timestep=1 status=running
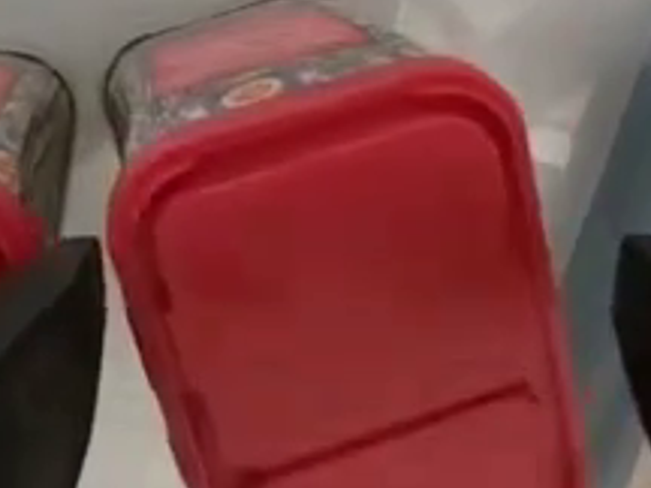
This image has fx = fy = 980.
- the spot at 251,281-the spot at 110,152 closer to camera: spot at 251,281
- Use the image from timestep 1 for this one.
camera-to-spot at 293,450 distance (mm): 112
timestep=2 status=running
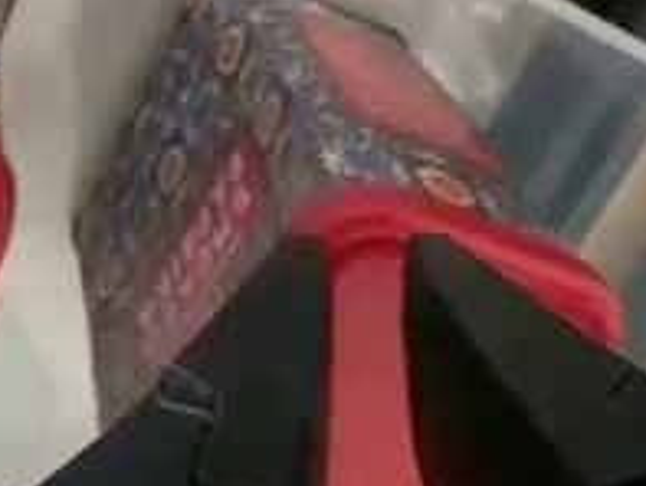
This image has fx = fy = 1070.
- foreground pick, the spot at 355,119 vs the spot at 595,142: spot at 355,119
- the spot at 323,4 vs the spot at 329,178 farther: spot at 323,4
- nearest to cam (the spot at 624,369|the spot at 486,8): spot at 624,369
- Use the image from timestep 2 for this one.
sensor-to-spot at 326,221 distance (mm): 120
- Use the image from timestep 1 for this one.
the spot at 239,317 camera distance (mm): 106
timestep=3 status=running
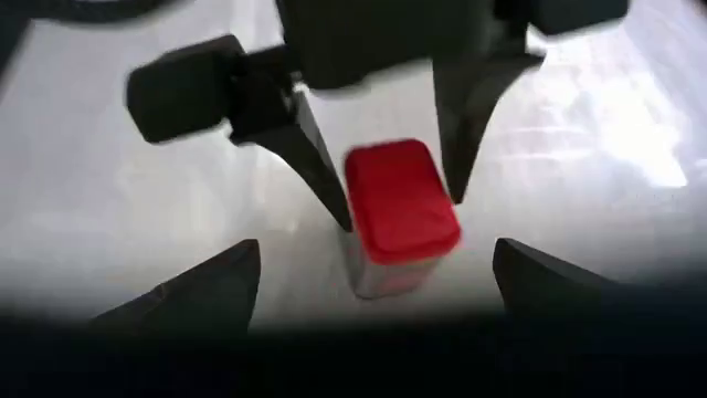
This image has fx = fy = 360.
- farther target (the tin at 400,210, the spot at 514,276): tin at 400,210
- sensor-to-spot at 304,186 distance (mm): 267
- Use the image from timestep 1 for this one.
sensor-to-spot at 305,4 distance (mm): 166
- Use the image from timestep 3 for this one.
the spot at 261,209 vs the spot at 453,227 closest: spot at 453,227
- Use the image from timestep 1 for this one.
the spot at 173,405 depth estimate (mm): 109
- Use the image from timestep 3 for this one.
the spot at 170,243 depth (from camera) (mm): 239
